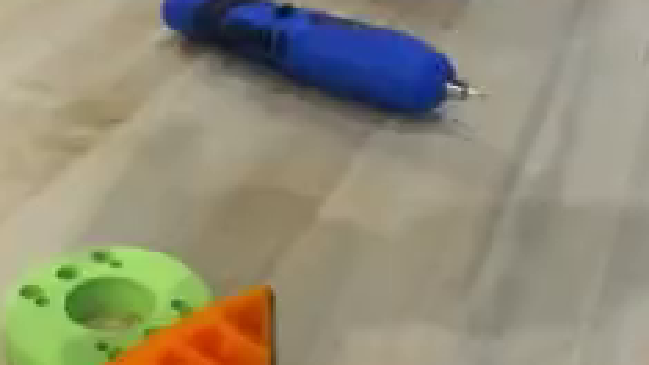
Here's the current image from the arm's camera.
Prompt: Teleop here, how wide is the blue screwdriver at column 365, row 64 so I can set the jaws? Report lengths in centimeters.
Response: 4.4cm

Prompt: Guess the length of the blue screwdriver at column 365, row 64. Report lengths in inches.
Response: 8.5in

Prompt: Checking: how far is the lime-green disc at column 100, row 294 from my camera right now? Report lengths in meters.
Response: 0.434m

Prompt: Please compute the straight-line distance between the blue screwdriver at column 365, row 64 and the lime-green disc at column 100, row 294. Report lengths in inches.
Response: 9.9in

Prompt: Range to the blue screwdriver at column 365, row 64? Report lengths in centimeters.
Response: 60.1cm

